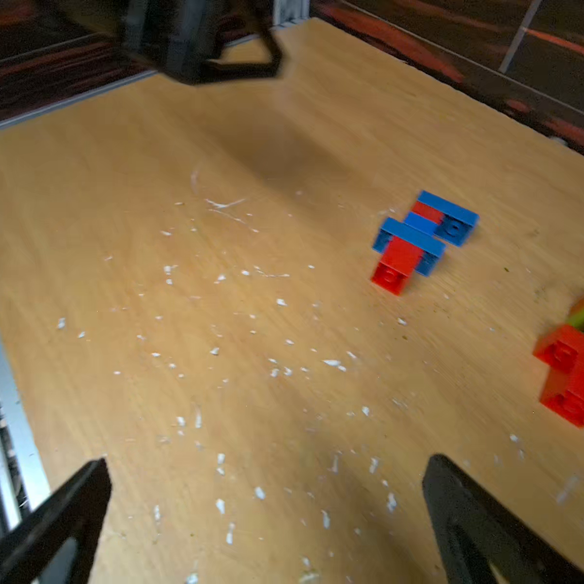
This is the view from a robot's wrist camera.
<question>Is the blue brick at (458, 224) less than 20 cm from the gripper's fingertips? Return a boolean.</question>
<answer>false</answer>
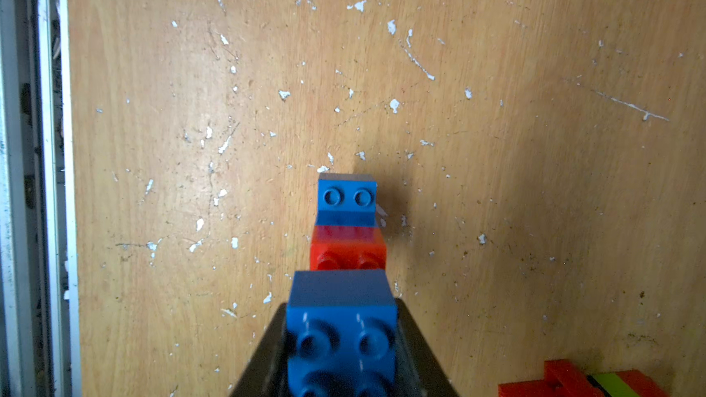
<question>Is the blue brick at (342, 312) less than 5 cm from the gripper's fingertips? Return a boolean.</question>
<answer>true</answer>
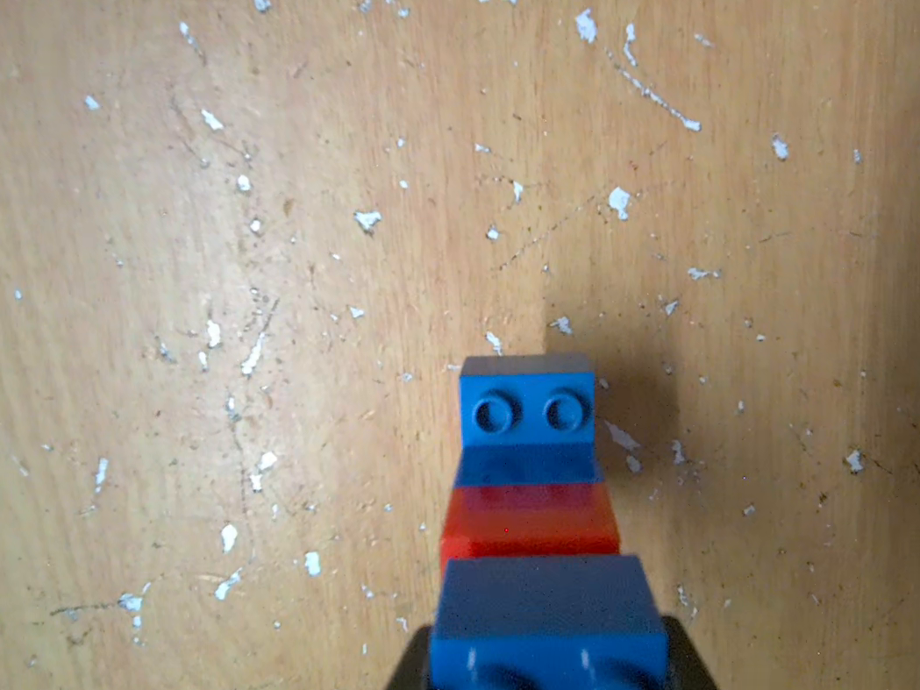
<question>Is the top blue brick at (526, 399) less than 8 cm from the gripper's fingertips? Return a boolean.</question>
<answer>true</answer>
